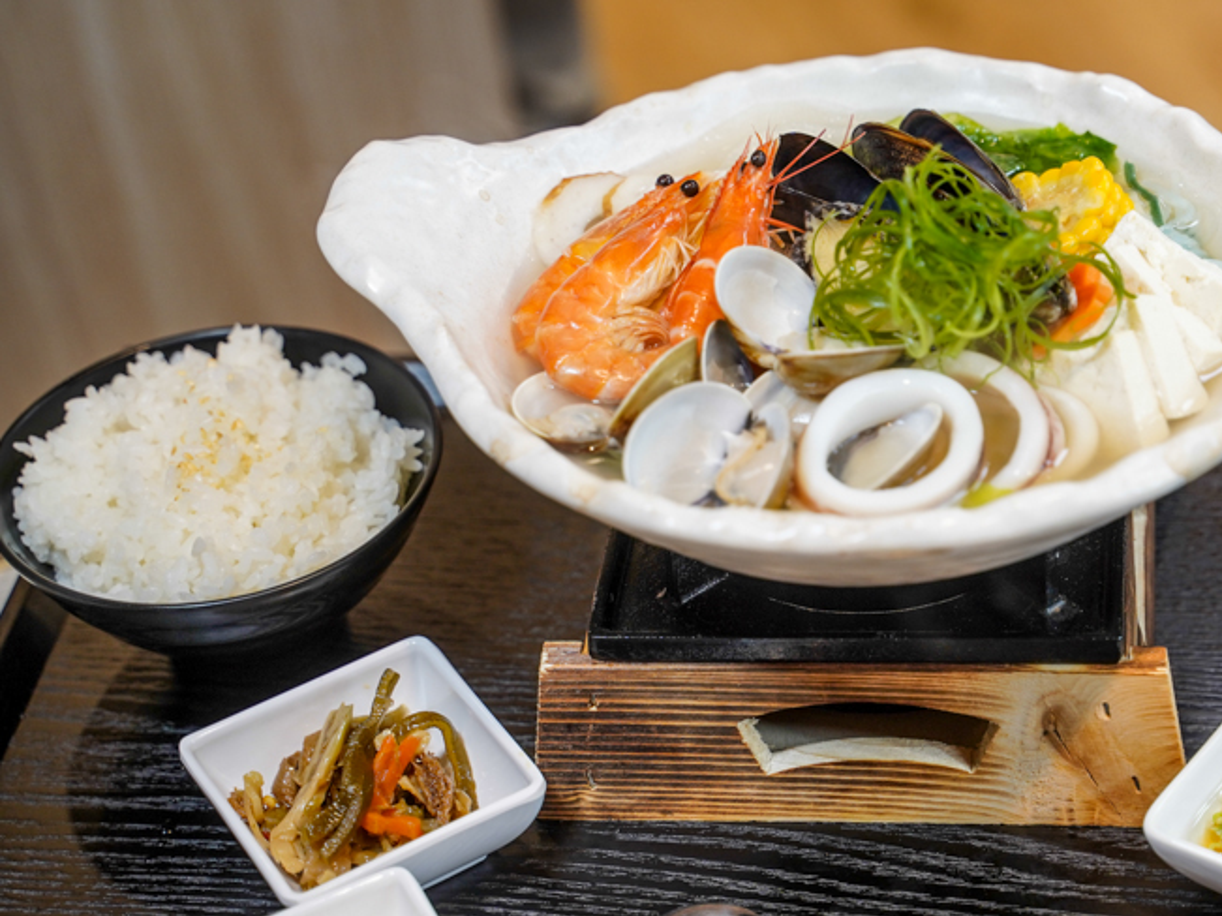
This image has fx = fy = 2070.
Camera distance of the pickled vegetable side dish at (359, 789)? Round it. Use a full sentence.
From the viewpoint of this photo, the pickled vegetable side dish at (359, 789) is 0.53 meters away.
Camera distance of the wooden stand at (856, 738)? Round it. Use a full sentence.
From the viewpoint of this photo, the wooden stand at (856, 738) is 0.55 meters away.
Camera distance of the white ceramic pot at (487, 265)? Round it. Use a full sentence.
From the viewpoint of this photo, the white ceramic pot at (487, 265) is 0.56 meters away.
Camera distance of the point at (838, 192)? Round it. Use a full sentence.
From the viewpoint of this photo, the point at (838, 192) is 0.54 meters away.
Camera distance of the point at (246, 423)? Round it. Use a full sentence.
From the viewpoint of this photo, the point at (246, 423) is 0.59 meters away.
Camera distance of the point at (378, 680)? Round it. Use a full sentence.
From the viewpoint of this photo, the point at (378, 680) is 0.57 meters away.
